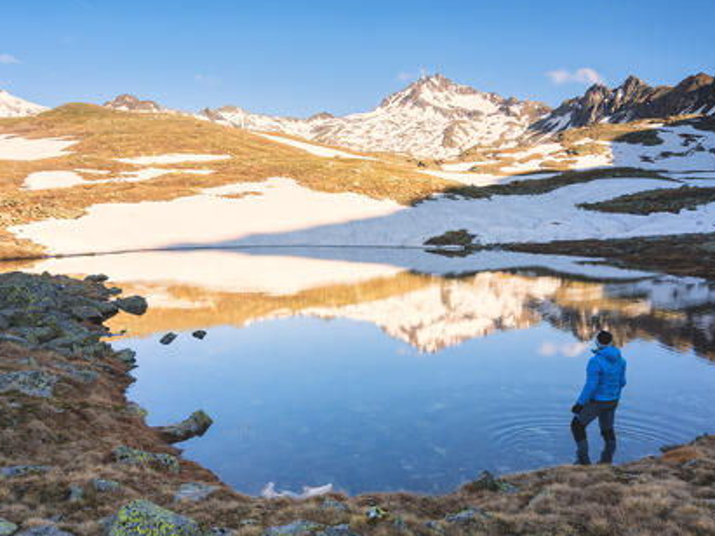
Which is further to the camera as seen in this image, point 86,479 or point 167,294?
point 167,294

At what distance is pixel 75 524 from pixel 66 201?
79.0 meters

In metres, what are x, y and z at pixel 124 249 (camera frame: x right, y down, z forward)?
(-32.48, -2.40, 64.10)

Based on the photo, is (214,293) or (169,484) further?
(214,293)

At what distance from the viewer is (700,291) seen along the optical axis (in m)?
34.7

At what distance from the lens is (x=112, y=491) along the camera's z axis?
30.9 feet

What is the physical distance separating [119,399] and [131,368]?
3.82 meters

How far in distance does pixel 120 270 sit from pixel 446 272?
3396 cm

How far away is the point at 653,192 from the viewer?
79.6 meters

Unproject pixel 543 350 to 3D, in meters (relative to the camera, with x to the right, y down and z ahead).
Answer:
(8.62, 3.88, 21.26)

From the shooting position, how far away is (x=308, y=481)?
38.6ft

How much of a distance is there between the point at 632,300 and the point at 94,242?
210 feet

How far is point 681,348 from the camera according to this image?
836 inches

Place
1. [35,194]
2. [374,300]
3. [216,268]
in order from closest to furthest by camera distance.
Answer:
[374,300] < [216,268] < [35,194]

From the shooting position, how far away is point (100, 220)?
6927 centimetres

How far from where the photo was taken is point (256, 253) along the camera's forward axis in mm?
63498

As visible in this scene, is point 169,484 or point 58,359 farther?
point 58,359

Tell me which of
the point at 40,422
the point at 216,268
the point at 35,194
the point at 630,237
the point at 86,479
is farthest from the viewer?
the point at 35,194

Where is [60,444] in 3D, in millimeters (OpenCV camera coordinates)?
(-7764, 4628, 11777)

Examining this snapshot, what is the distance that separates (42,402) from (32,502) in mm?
5554

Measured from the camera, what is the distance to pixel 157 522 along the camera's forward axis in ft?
24.5

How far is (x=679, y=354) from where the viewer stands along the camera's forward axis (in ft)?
67.2

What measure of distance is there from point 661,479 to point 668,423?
550cm
